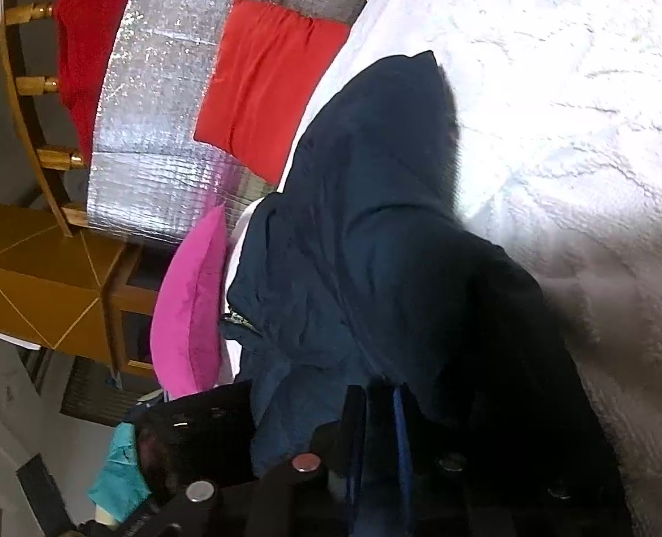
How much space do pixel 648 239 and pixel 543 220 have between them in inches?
1.39

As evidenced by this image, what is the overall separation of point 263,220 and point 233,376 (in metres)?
0.443

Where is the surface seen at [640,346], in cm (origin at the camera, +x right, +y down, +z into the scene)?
(6.6, 1.5, 5.1)

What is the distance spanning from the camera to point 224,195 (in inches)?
41.05

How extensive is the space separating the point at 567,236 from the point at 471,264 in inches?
1.27

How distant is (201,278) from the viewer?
0.609m

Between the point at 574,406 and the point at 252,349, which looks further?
the point at 252,349

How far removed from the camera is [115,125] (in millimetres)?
810

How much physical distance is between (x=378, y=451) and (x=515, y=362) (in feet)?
0.214

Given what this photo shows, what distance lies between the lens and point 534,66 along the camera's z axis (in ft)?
0.338

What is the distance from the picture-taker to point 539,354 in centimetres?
6.5

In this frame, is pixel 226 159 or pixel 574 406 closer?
pixel 574 406

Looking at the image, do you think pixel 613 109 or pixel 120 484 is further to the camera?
pixel 120 484

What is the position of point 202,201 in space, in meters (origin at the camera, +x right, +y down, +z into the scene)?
(-0.408, -0.216, 1.038)

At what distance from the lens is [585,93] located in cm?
7.9

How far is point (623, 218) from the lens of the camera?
0.062m

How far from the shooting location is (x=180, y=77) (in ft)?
2.548

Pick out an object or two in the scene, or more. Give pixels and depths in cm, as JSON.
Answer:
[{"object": "bedspread", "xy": [627, 133], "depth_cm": 6.3}]
